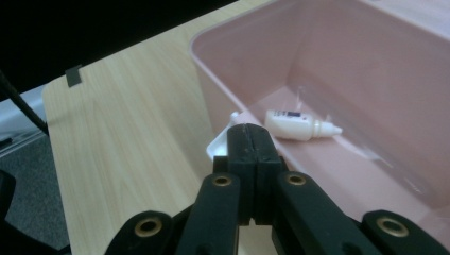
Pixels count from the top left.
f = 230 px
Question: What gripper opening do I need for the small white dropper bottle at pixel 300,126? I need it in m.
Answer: about 0.031 metres

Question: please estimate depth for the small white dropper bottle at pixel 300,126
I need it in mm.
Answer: about 253 millimetres

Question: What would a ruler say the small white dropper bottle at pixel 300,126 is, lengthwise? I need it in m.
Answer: about 0.086 metres

